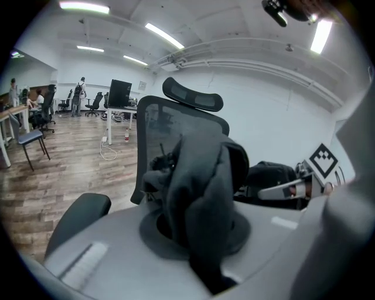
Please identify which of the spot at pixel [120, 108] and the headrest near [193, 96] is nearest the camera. headrest near [193, 96]
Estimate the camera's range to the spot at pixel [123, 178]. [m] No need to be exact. 0.94
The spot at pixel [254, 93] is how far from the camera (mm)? 1856
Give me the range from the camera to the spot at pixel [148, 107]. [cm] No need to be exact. 37
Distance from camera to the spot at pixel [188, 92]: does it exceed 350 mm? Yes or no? yes
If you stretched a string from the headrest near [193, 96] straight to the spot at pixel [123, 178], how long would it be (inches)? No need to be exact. 47
